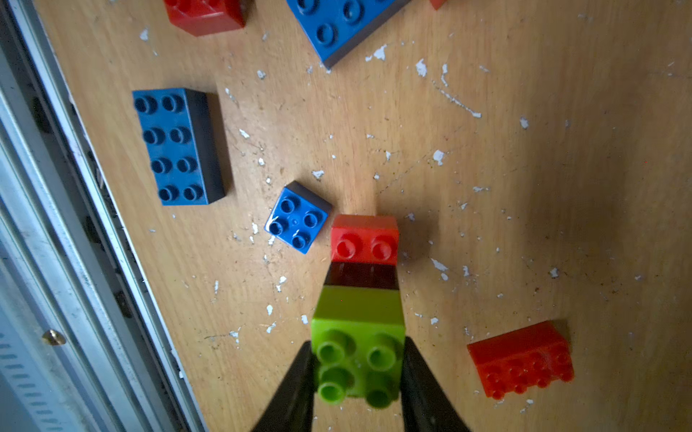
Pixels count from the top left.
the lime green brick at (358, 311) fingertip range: 2.3 centimeters
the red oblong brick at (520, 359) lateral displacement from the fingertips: right: 12.1 centimeters
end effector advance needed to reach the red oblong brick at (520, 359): 5.1 centimeters
